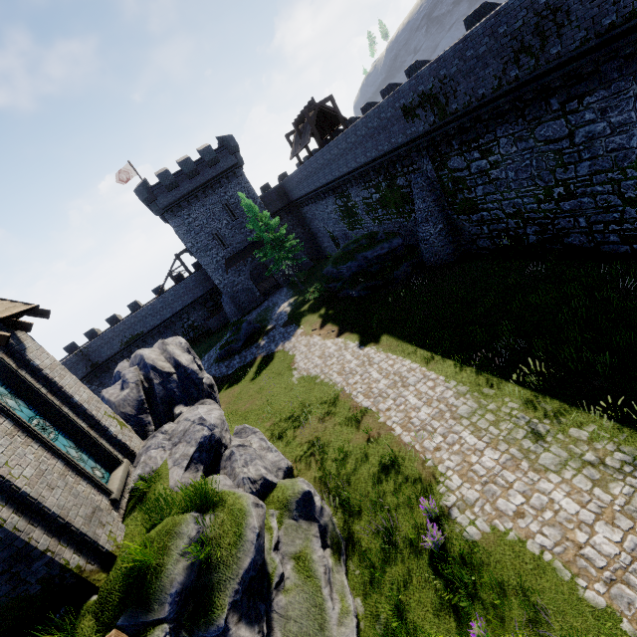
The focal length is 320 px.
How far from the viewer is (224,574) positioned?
6480 millimetres

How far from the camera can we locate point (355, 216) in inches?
1182

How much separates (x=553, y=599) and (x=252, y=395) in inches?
609

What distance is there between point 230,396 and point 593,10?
891 inches

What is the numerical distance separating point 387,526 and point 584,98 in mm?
15610

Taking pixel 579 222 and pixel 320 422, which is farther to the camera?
pixel 579 222

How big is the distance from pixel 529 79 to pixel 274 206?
31866 mm

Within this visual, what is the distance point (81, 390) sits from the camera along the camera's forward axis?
33.8ft

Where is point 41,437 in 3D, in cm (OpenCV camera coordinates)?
(-681, 292, 782)

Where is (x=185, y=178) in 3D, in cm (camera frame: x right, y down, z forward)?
(-1400, -1474, 3356)

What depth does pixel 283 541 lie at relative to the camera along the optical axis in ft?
26.8

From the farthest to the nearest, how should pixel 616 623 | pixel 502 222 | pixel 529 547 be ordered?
pixel 502 222 > pixel 529 547 > pixel 616 623

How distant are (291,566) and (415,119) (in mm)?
19980

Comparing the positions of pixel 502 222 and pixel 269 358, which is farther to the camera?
pixel 269 358

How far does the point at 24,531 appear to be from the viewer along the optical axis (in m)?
6.09

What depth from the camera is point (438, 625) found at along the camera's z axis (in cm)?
662

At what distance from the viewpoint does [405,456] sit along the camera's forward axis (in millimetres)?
10383

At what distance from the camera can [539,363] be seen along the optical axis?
10594 mm

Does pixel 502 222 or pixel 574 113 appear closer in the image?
pixel 574 113

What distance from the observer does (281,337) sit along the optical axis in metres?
25.1

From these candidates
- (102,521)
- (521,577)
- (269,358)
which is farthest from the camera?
(269,358)

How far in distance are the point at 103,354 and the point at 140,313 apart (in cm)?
639

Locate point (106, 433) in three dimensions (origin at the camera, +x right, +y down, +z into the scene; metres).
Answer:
(-6.82, 3.69, 10.22)
